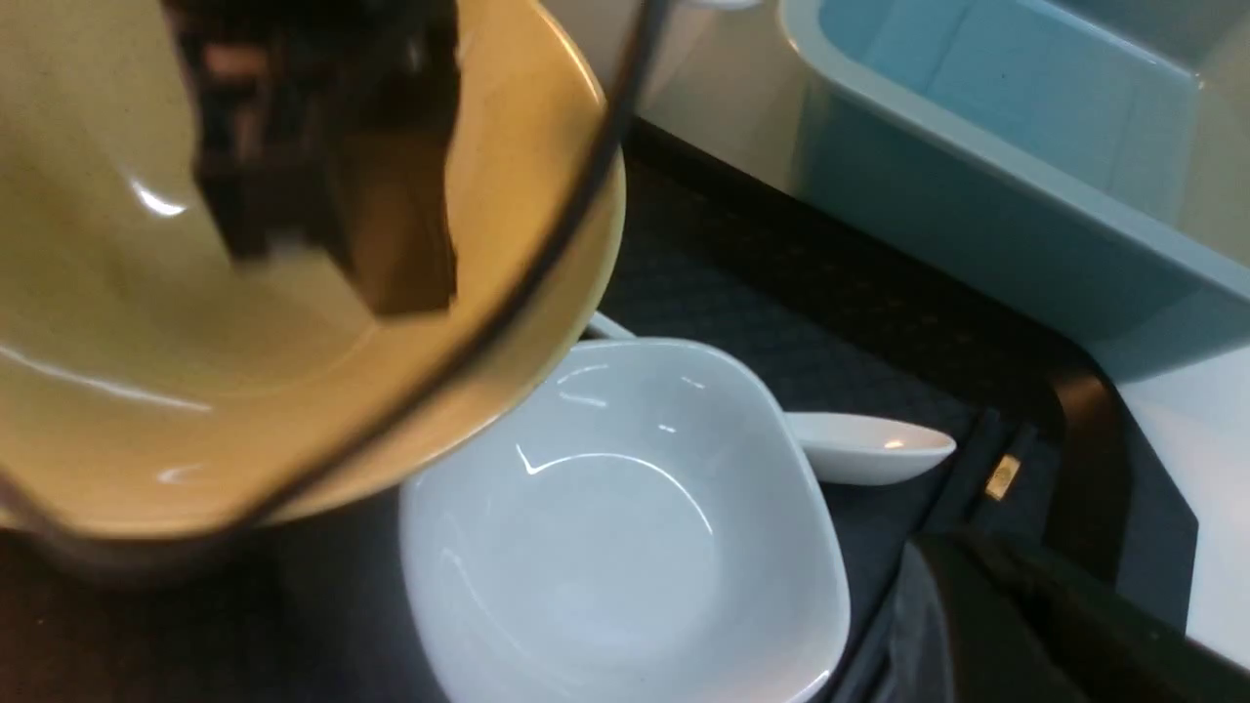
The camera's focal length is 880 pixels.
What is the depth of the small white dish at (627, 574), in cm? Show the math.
Actual size ~ 13.3 cm
Edges: (399, 520), (829, 520)
Apparent size = 829 - 399 = 430 px
Distance = focal length * actual size / apparent size = 880 * 13.3 / 430 = 27.2 cm
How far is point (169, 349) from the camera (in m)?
0.282
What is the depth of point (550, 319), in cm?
23.5
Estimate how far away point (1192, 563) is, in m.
0.312
